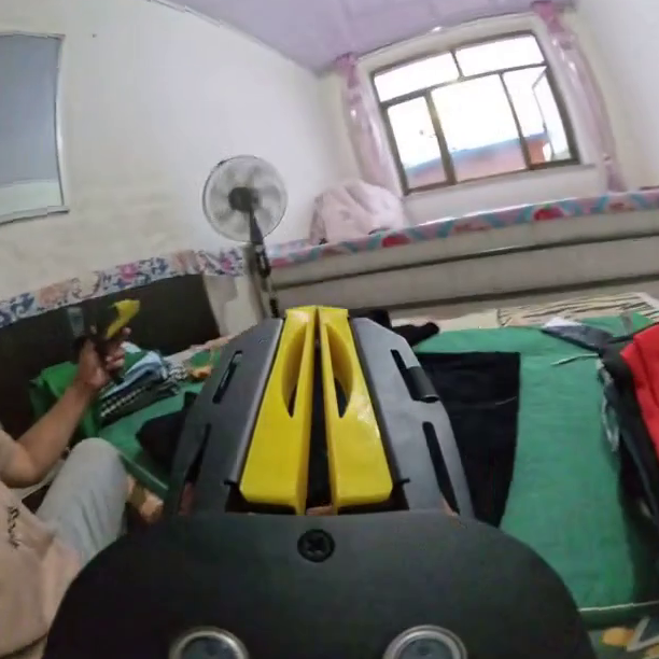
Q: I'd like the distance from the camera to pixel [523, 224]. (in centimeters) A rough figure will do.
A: Approx. 134cm
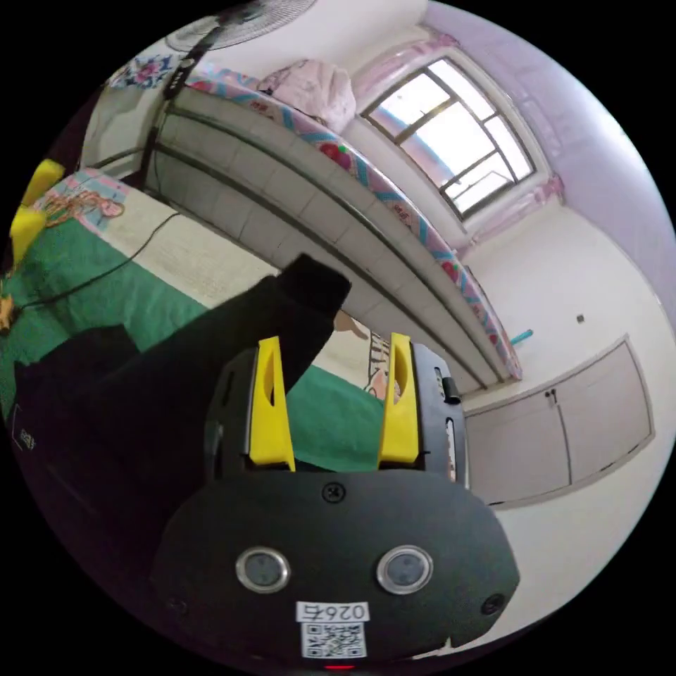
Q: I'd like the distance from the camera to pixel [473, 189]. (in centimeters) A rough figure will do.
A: Approx. 212cm
